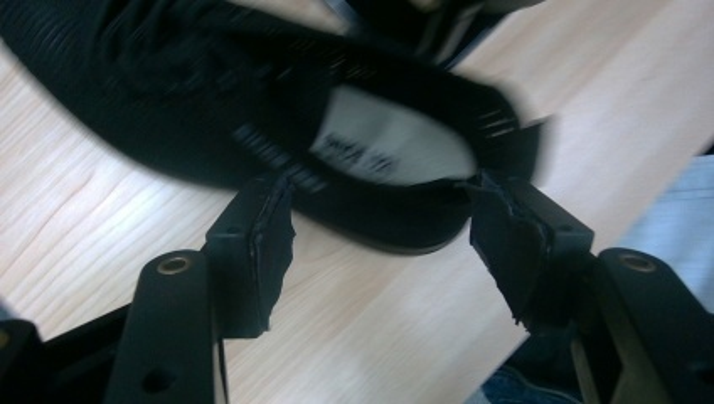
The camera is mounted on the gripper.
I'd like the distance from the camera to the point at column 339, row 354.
approximately 22.5 cm
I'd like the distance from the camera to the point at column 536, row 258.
approximately 7.8 cm
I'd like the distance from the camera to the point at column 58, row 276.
approximately 22.2 cm
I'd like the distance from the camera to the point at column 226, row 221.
approximately 8.2 cm
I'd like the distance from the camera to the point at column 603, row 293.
approximately 6.9 cm
